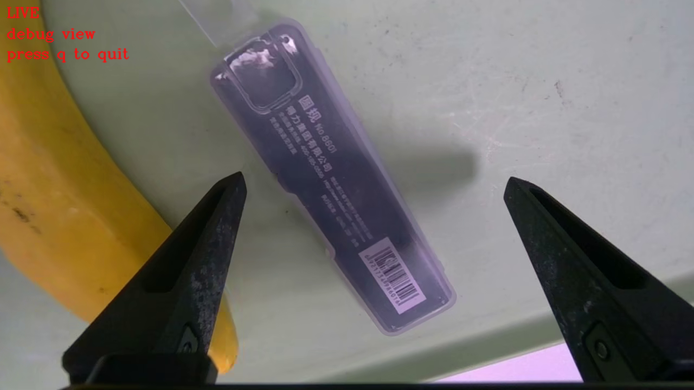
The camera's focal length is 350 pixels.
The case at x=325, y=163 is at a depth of 12cm.
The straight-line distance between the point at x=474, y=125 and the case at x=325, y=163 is 6cm.
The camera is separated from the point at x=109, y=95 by 12cm.
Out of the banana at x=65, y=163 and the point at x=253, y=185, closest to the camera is the banana at x=65, y=163.
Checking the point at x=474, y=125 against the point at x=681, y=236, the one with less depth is the point at x=474, y=125.
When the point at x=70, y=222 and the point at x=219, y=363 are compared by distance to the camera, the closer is the point at x=70, y=222.
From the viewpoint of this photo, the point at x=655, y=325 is 7cm away.
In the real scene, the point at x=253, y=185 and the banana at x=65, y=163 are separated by 6cm, point to point.
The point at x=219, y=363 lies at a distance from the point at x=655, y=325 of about 13cm.
